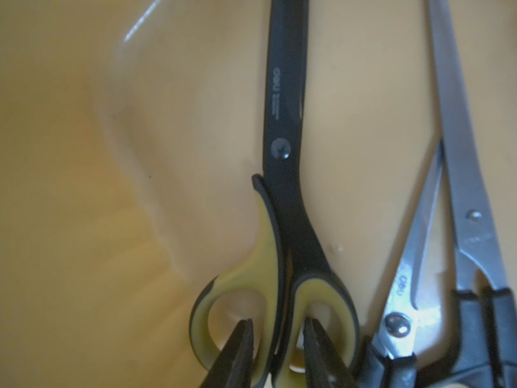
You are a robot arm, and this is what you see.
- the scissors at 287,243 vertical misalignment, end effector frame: 34 mm up.
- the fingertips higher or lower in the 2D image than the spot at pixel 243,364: Higher.
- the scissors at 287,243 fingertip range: 36 mm.
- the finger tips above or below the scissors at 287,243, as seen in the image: Below.
